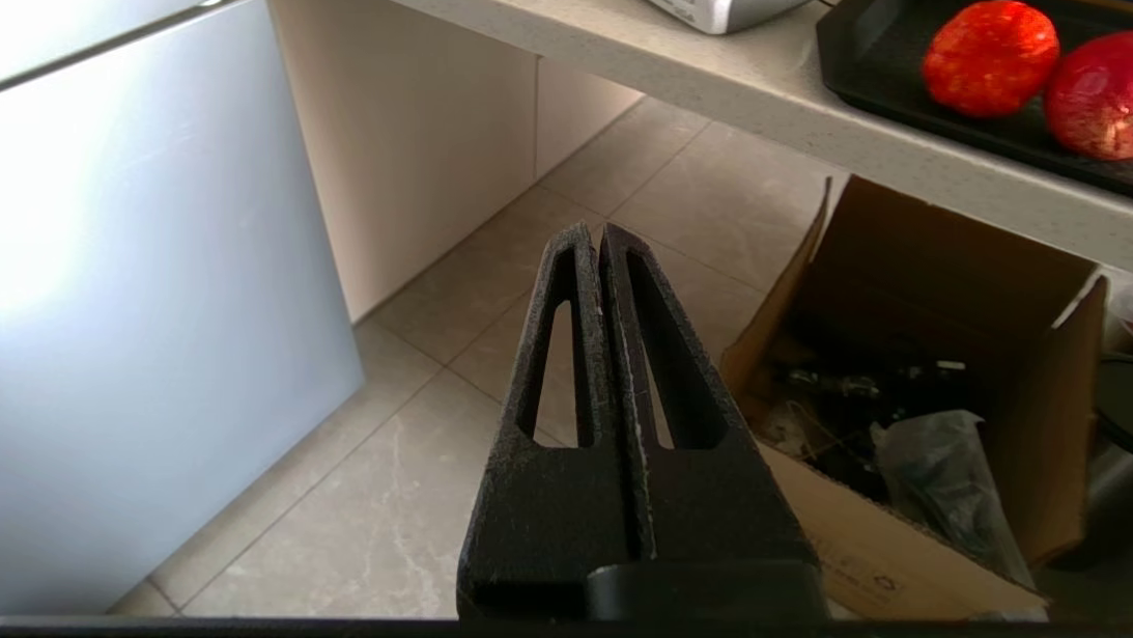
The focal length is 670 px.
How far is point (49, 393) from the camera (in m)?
0.751
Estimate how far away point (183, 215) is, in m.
0.801
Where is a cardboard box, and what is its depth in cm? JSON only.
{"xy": [912, 271], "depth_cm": 119.1}
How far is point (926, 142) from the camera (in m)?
0.473
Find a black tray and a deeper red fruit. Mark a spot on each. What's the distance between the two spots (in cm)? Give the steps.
Black tray: at (880, 27), depth: about 57.9 cm
Deeper red fruit: at (1124, 86), depth: about 42.0 cm
Offset in the image plane: about 11.9 cm
Depth offset = 57.9 - 42.0 = 15.9 cm
Straight-line distance = sqrt(offset in the image plane^2 + depth offset^2) = sqrt(11.9^2 + 15.9^2) = 19.9 cm
